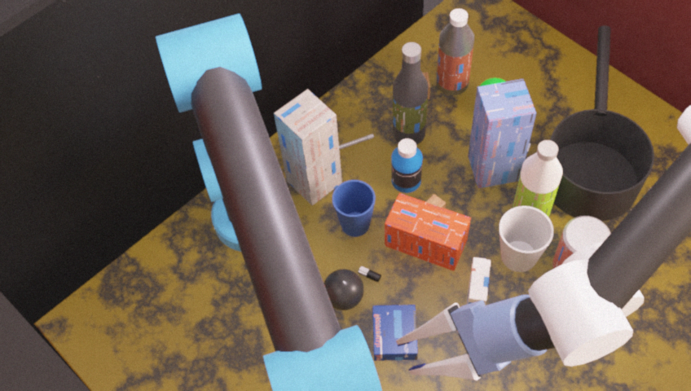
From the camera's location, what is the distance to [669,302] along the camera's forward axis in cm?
139.8

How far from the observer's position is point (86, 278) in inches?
67.84

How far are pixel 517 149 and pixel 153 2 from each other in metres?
0.635

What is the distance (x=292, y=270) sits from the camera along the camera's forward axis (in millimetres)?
947

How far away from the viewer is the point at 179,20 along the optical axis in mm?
1450

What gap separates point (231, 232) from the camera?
1461mm

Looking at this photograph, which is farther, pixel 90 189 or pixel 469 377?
pixel 90 189

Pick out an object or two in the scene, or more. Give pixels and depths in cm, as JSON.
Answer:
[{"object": "box", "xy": [426, 231], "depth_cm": 139.6}, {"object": "plug", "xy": [370, 274], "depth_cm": 143.3}]

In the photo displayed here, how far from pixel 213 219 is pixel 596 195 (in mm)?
635

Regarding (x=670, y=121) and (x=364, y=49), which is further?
(x=364, y=49)

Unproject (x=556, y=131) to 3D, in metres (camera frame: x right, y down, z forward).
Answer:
(0.357, -0.108, 1.472)

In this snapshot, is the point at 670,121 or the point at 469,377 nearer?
the point at 469,377

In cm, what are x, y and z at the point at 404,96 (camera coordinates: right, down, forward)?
(9.9, -16.6, 145.9)

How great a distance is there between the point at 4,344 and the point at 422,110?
4.748 ft

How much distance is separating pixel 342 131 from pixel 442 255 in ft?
1.082

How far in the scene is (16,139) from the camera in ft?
4.428

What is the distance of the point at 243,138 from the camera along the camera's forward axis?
100.8 centimetres

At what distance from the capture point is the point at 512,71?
165.7 cm
